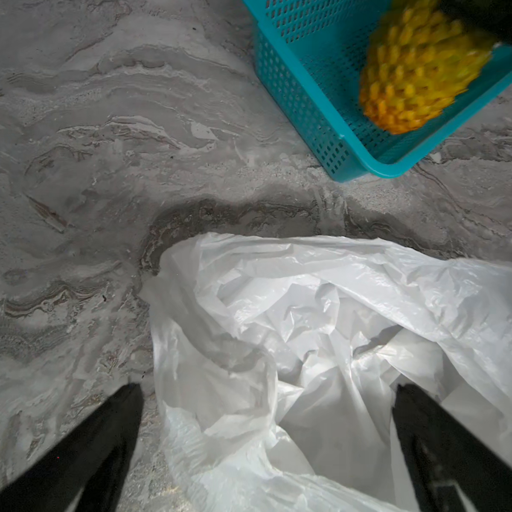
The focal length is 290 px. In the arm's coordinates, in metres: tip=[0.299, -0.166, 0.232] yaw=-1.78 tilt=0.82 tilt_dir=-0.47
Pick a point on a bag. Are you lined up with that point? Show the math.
Bag: pixel (293, 327)
Where the gripper would land, going straight down: (215, 363)
Gap right in the image ~ 0.075 m
Gap up in the image ~ 0.032 m
Image right, in the arm's axes = (cos(yaw), sin(yaw)) = (cos(-1.78), sin(-1.78)) = (-0.208, -0.978)
Image up, in the arm's axes = (-sin(yaw), cos(yaw)) = (0.978, -0.208)
Move = gap right * image right + gap up * image up = 0.075 * (-0.208, -0.978) + 0.032 * (0.978, -0.208) = (0.016, -0.080) m
Target = tip + move = (0.299, -0.166) + (0.016, -0.080) = (0.315, -0.246) m
Distance to move = sqrt(0.016**2 + (-0.080)**2) = 0.082 m
Lined up (within 0.02 m)? 0.082 >= 0.02, so no
